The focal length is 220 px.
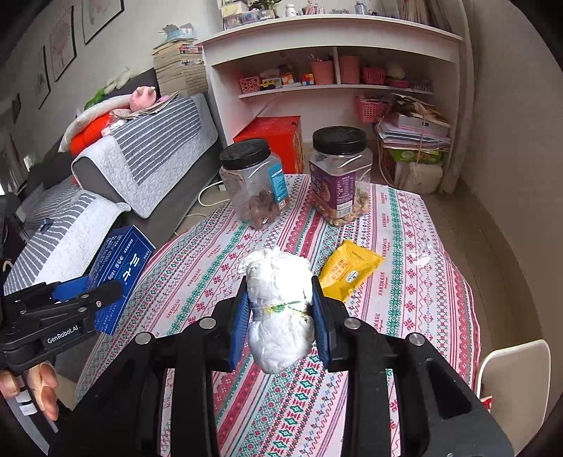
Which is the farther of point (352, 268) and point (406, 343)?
point (352, 268)

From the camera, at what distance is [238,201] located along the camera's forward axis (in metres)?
0.419

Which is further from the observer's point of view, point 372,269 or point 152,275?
point 152,275

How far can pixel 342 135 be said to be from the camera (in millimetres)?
329

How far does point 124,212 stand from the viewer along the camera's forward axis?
0.577 meters

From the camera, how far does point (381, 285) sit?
0.299 m

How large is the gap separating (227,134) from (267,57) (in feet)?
1.610

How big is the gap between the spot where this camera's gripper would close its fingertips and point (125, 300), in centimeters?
15.2

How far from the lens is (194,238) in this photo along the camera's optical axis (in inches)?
18.29

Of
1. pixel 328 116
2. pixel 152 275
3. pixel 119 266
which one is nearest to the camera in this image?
pixel 119 266

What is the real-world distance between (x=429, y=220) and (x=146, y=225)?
33.94 inches

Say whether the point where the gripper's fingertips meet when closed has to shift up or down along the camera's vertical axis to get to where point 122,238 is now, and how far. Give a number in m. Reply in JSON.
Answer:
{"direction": "up", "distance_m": 0.028}

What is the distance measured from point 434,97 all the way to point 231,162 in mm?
1030

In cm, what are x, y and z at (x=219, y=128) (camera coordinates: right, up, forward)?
(-35.1, 57.4, 110.1)

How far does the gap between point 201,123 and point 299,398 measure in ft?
3.706

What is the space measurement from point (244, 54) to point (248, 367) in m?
0.889

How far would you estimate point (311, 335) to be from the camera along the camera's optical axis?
9.2cm

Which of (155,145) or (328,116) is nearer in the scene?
(155,145)

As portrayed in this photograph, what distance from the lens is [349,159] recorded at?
32.2 cm

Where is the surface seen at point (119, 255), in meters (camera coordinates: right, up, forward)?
(-0.151, -0.024, 0.160)

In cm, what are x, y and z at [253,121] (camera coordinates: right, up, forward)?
(-14.8, 56.7, 103.5)

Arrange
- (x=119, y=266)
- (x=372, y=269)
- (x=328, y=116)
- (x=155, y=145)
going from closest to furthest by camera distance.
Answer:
(x=119, y=266), (x=372, y=269), (x=155, y=145), (x=328, y=116)

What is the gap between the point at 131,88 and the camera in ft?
2.476

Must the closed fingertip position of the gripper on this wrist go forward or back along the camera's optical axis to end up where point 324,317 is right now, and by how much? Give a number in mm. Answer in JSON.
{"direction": "back", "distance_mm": 44}

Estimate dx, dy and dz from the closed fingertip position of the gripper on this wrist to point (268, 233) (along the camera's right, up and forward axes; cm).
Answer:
(-2.7, 2.9, 29.2)

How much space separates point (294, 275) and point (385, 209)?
37.6 cm

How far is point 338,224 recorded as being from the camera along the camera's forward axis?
1.331 ft
